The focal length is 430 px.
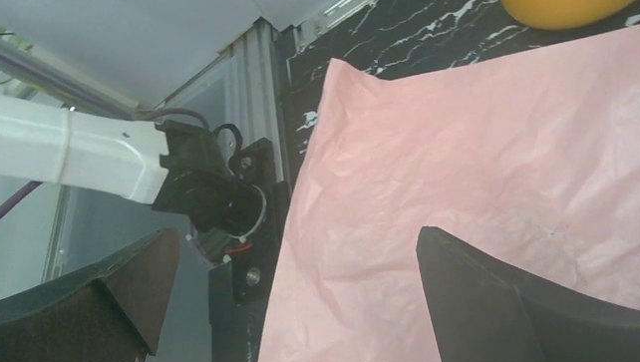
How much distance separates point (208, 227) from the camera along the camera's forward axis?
439mm

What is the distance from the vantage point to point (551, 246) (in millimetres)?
310

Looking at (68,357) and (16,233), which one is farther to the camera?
(16,233)

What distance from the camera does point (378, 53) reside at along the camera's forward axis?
49.1 cm

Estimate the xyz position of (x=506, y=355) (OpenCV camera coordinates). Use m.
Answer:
(0.037, 0.035, 0.087)

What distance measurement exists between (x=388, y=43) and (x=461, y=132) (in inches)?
6.09

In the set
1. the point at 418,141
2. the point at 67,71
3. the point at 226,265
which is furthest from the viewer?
the point at 67,71

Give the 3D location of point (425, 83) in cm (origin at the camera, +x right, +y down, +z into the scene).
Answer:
(10.4, -9.7, 43.4)

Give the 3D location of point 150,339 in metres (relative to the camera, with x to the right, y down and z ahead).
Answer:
(-0.048, 0.045, 0.119)

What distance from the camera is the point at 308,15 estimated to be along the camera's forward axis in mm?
640

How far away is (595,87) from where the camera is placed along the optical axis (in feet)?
1.07

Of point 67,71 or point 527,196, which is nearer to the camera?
point 527,196

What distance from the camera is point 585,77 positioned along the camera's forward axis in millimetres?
333

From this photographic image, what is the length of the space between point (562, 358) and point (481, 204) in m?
0.30

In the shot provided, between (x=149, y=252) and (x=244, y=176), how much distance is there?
41.5 cm

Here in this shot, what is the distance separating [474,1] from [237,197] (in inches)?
12.34

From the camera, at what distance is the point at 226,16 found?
2.110 ft

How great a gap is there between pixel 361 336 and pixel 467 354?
27.0 cm

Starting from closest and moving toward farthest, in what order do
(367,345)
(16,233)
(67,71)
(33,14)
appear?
(367,345) → (33,14) → (67,71) → (16,233)

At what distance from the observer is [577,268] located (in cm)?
29.7

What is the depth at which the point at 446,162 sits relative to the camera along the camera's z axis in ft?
1.27

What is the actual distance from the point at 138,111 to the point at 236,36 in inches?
9.14
